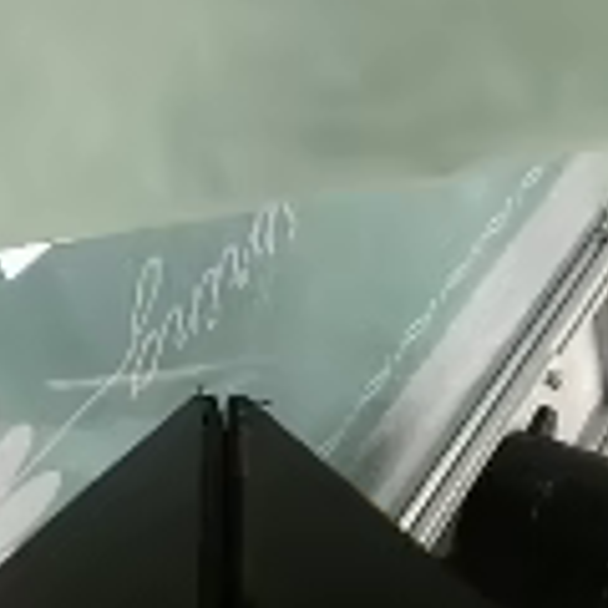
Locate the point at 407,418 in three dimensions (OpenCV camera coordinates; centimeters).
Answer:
(4.2, 4.6, 50.1)

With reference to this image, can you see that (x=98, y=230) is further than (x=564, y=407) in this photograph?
No

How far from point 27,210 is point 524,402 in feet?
1.00

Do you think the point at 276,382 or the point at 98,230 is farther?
the point at 276,382

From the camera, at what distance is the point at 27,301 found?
31.8cm

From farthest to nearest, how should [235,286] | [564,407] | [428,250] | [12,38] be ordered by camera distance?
[564,407] → [428,250] → [235,286] → [12,38]

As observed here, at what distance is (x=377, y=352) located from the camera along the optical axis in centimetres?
47.0

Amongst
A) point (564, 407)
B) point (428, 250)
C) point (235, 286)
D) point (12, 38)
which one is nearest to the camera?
point (12, 38)

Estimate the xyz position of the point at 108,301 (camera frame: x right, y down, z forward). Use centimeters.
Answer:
(-5.5, -0.1, 34.3)

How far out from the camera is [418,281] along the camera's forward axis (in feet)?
1.58

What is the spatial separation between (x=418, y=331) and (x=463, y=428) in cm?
6.7

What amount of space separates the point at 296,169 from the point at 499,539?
203 millimetres

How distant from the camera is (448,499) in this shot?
51.7 cm

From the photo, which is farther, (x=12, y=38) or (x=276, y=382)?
(x=276, y=382)

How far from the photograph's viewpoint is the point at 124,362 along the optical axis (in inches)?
13.95

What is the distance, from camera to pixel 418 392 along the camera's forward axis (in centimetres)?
50.3

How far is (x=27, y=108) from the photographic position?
302 mm

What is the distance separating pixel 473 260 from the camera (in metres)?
0.52

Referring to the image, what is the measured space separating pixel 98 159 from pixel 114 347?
2.23 inches

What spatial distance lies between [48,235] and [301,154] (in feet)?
0.34

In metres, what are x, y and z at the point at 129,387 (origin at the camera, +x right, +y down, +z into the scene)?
(-0.052, 0.025, 0.359)

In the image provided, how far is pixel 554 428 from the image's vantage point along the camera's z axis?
0.59 meters

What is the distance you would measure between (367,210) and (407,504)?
0.14 meters
